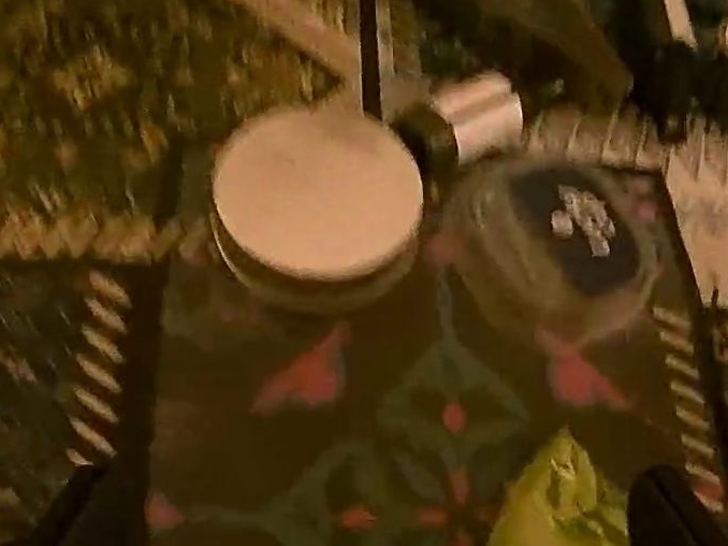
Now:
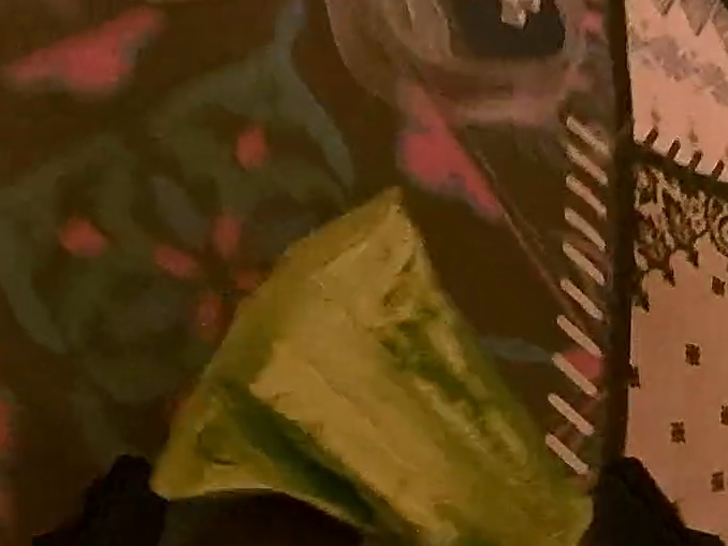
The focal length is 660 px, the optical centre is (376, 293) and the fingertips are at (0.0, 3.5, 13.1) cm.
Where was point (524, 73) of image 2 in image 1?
[619, 293]
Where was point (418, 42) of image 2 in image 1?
[540, 295]
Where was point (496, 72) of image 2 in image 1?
[601, 301]
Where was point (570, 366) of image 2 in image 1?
[701, 495]
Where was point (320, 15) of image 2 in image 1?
[461, 288]
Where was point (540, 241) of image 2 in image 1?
[659, 414]
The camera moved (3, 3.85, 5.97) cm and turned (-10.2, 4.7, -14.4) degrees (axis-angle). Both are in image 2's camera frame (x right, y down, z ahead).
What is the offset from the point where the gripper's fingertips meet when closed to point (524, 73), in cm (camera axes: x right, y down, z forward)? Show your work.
Same point in image 1: (619, 293)
Lens distortion: too large to triangulate
Depth ≈ 16.7 cm
Right of the camera ≈ 4.0 cm
Down from the camera ≈ -5.9 cm
Offset = (right, down, depth) - fingertips = (4.0, -5.9, 16.7) - (0.0, 3.5, 13.1) = (4.0, -9.4, 3.6) cm
Would the fingertips close on that exact spot? no
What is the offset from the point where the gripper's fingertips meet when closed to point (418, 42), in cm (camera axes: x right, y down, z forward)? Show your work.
Same point in image 1: (540, 295)
Lens distortion: too large to triangulate
Depth ≈ 16.1 cm
Right of the camera ≈ 1.1 cm
Down from the camera ≈ -6.4 cm
Offset = (right, down, depth) - fingertips = (1.1, -6.4, 16.1) - (0.0, 3.5, 13.1) = (1.1, -9.9, 3.0) cm
Would the fingertips close on that exact spot? no
